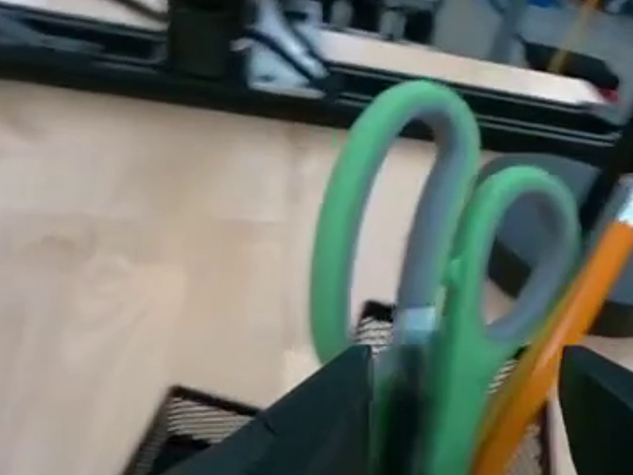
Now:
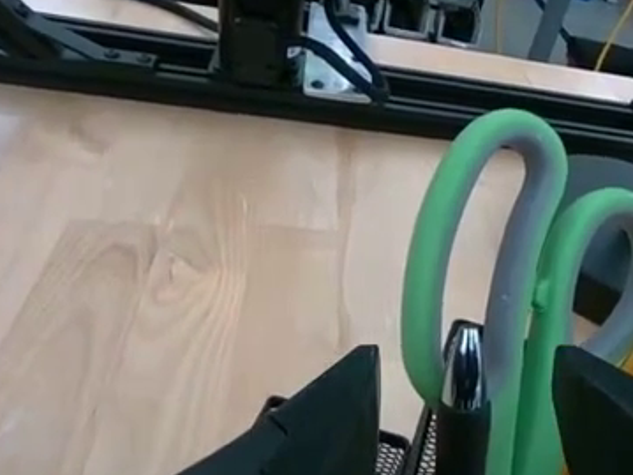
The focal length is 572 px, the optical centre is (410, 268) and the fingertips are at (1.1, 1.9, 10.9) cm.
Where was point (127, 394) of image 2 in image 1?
[60, 390]
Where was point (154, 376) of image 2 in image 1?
[86, 372]
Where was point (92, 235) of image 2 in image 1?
[23, 227]
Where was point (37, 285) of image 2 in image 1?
out of view
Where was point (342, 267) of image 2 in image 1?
[288, 260]
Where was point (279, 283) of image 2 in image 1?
[222, 276]
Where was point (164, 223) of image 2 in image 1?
[103, 215]
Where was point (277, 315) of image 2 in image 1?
[219, 308]
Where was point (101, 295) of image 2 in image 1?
[31, 289]
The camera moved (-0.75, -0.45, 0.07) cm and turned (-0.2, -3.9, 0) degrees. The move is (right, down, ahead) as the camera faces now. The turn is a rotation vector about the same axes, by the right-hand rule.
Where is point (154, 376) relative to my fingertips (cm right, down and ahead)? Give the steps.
In image 1: (86, 372)
Lens distortion: small
Corrected for the turn = (86, 372) rotated by (0.2, 3.9, 0) degrees = (136, 366)
Shift in x = 136 - 154 = -18 px
Pixels from centre = 136 - 410 = -274 px
Depth = (focal length * move right - pixels from centre * move ahead) / shift = (572 * (-0.75) - (-274) * 0.07) / (-18) = (-429 - (-19.18)) / (-18) = -409.82 / (-18) = 22.8 cm
Right of the camera = (x - centre x) * depth / focal length = (154 - 410) * 22.8 / 572 = -10.2 cm
Down from the camera = (y - centre y) * depth / focal length = (376 - 268) * 22.8 / 572 = 4.3 cm
From the fingertips = (right, down, depth) - fingertips = (-10.2, 4.3, 22.8) - (1.1, 1.9, 10.9) = (-11.3, 2.4, 11.9) cm
Would closing now pinch that exact spot? no
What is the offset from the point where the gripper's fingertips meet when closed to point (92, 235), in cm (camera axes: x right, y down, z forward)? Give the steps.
In image 1: (23, 227)
Lens distortion: small, but the shift is too small to rely on once the turn is undone
Depth by eye ≈ 28.8 cm
Right of the camera = (x - centre x) * depth / focal length = (92 - 410) * 28.8 / 572 = -16.0 cm
Down from the camera = (y - centre y) * depth / focal length = (235 - 268) * 28.8 / 572 = -1.7 cm
From the fingertips = (right, down, depth) - fingertips = (-16.0, -1.7, 28.8) - (1.1, 1.9, 10.9) = (-17.1, -3.6, 17.9) cm
Would closing now pinch that exact spot? no
